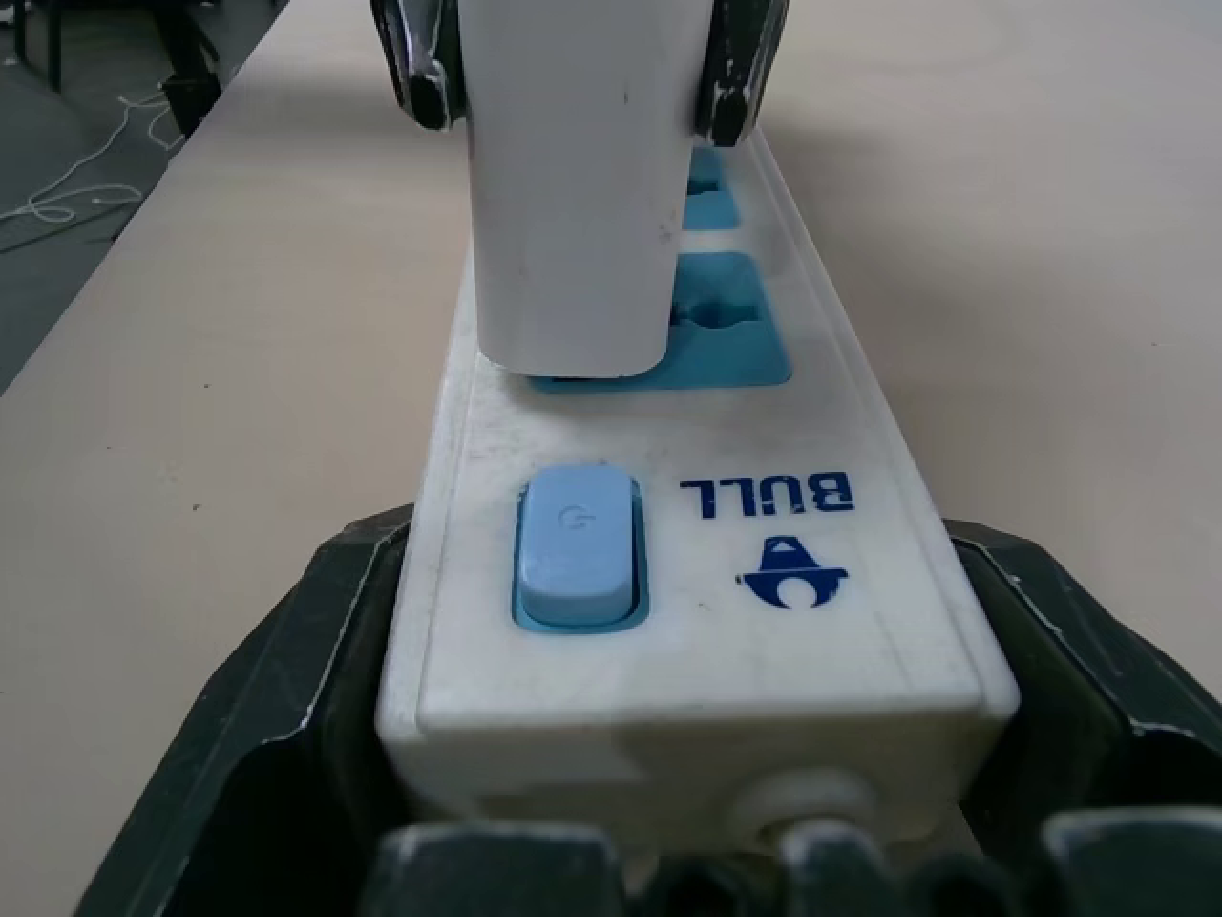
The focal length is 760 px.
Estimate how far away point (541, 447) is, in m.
0.085
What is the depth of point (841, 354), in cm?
9.5
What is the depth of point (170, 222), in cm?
21.2
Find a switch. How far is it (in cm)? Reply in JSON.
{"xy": [575, 572], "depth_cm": 6.9}
